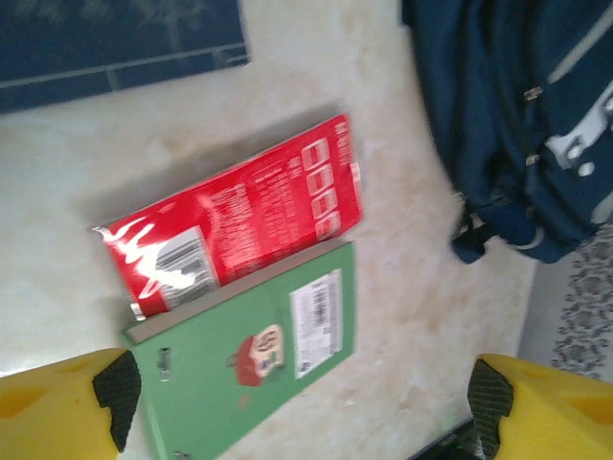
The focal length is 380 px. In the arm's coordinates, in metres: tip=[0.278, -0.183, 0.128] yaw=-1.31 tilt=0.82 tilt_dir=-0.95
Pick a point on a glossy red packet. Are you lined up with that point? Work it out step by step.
Glossy red packet: at (239, 220)
Going straight down, the gripper lands at: (139, 278)
Gap right in the picture ≈ 0.051 m
Gap up in the picture ≈ 0.021 m
Picture right, in the arm's axes = (cos(yaw), sin(yaw)) = (cos(-1.31), sin(-1.31)) = (0.258, -0.966)
Picture up, in the arm's axes = (-sin(yaw), cos(yaw)) = (0.966, 0.258)
Move = gap right · picture right + gap up · picture up = 0.051 · (0.258, -0.966) + 0.021 · (0.966, 0.258) = (0.033, -0.044) m
Goal = tip + move = (0.278, -0.183) + (0.033, -0.044) = (0.311, -0.227) m
Length of the move = √(0.033² + (-0.044)²) = 0.055 m
Lined up (within 0.02 m)? 0.055 ≥ 0.02, so no
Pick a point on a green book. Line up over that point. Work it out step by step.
Green book: at (239, 364)
Going straight down, the gripper lands at: (139, 278)
Gap right in the picture ≈ 0.044 m
Gap up in the picture ≈ -0.055 m
Picture right, in the arm's axes = (cos(yaw), sin(yaw)) = (cos(-1.31), sin(-1.31)) = (0.258, -0.966)
Picture up, in the arm's axes = (-sin(yaw), cos(yaw)) = (0.966, 0.258)
Move = gap right · picture right + gap up · picture up = 0.044 · (0.258, -0.966) + (-0.055) · (0.966, 0.258) = (-0.042, -0.057) m
Goal = tip + move = (0.278, -0.183) + (-0.042, -0.057) = (0.236, -0.240) m
Length of the move = √((-0.042)² + (-0.057)²) = 0.071 m
Lined up to begin with (within 0.02 m)? 0.071 ≥ 0.02, so no
